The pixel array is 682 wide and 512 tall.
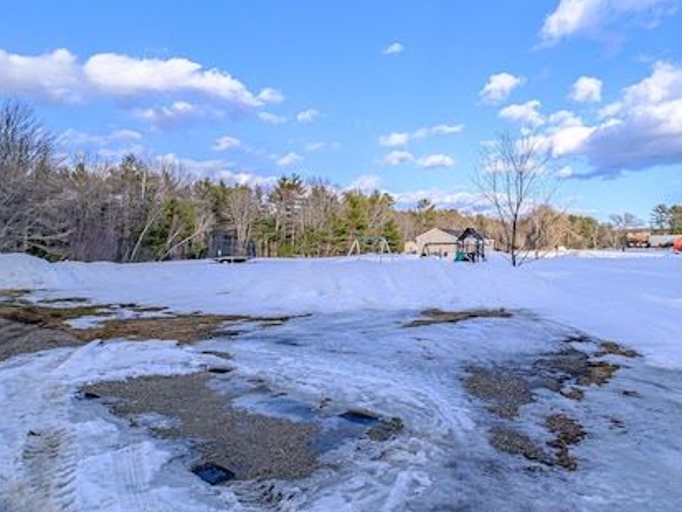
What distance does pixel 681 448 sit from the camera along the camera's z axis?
9.96ft

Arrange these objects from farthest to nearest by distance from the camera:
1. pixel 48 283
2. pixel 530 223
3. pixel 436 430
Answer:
pixel 530 223
pixel 48 283
pixel 436 430

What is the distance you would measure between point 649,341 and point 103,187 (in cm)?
3524

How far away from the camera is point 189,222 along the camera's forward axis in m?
36.5

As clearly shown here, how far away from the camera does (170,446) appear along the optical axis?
341cm

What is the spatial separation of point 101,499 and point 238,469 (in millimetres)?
684

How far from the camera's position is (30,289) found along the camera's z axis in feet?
52.8

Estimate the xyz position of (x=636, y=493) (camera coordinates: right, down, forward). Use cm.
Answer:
(163, 131, 247)

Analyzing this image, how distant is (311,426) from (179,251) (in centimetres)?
3480

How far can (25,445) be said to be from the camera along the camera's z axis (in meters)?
3.52

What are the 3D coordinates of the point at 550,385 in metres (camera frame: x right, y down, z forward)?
(2.16, 1.33, 4.68)

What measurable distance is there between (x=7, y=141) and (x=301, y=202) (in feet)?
112

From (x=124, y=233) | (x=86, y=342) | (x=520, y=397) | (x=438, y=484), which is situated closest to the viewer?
(x=438, y=484)

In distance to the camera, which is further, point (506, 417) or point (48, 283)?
point (48, 283)

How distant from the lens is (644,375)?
495cm

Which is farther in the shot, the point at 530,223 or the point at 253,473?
the point at 530,223

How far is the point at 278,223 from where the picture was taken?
53.9m

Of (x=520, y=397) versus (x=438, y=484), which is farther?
(x=520, y=397)

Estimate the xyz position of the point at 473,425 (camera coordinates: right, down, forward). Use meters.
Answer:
(1.03, 1.30, 3.62)

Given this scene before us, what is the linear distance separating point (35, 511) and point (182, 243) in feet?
115

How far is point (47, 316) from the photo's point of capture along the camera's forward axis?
1028 cm

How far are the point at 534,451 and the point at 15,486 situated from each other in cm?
300

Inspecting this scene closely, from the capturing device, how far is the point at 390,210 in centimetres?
6188
